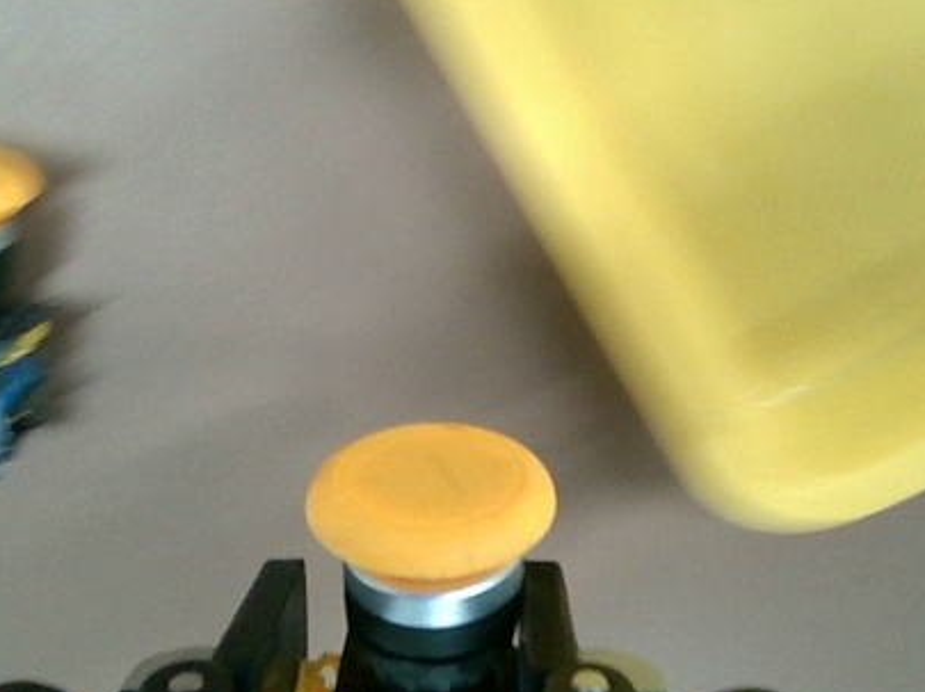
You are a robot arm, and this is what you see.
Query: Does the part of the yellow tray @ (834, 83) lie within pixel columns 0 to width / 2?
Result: no
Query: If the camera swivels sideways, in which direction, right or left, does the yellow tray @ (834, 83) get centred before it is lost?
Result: right
